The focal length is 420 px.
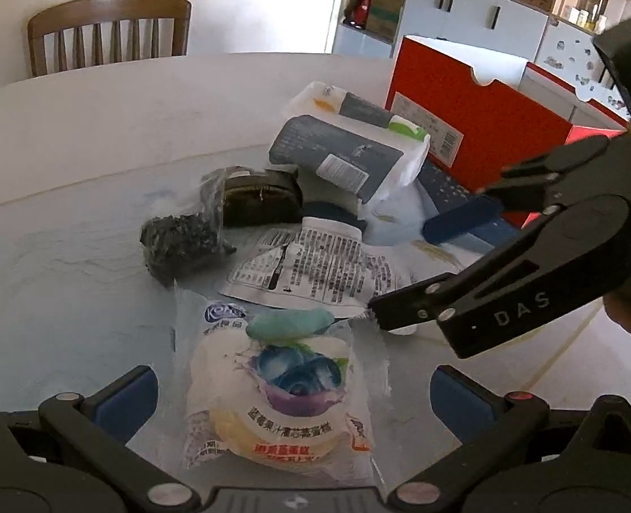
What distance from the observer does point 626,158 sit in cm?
15.2

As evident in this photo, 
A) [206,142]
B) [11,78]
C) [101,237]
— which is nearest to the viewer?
[101,237]

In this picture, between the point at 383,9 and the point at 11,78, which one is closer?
the point at 11,78

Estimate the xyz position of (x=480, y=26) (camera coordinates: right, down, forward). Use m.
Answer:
(0.951, -1.309, 2.028)

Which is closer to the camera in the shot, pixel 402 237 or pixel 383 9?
pixel 402 237

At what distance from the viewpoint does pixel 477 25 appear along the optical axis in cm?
204.7

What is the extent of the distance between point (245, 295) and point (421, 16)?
269.5 cm

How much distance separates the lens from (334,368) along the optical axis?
0.152 meters

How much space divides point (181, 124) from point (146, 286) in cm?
21.8

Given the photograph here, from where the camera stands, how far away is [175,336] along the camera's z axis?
0.660 ft

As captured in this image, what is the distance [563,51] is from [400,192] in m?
2.046

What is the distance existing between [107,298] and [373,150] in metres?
0.198

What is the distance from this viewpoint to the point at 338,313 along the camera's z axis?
22.4 cm

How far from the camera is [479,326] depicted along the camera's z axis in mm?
149

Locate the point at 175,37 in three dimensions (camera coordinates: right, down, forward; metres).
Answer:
(-0.380, -0.611, 1.018)

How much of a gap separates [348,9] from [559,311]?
3288 mm

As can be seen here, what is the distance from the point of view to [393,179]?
279mm

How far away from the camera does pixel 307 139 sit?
300 millimetres

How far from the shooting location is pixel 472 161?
0.374m

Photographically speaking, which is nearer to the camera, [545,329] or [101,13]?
[545,329]

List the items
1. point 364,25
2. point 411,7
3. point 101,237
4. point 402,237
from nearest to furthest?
point 101,237 → point 402,237 → point 411,7 → point 364,25

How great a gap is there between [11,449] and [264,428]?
0.300ft

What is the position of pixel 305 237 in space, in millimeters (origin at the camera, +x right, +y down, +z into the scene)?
(-6, -11, 252)
